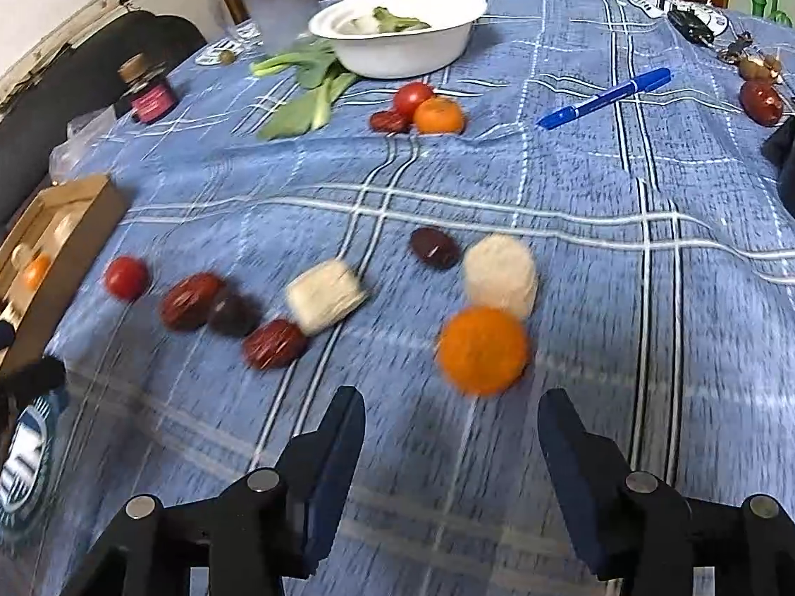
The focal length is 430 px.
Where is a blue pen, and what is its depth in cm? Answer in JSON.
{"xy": [604, 98], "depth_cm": 27.2}
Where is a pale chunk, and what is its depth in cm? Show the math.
Pixel: (500, 274)
Edges: (462, 262), (538, 285)
Apparent span = sqrt((538 - 462)^2 + (285 - 262)^2) = 79 px
Physical span: about 3.2 cm
Distance from the camera = focal length * physical span / apparent span = 430 * 3.2 / 79 = 17.4 cm
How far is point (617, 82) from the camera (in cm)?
29.2
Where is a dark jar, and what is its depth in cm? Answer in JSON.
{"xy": [149, 94], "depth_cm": 39.9}
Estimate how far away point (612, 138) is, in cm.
25.1
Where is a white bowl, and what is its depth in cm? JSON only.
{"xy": [399, 45], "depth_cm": 29.0}
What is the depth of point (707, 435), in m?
0.140
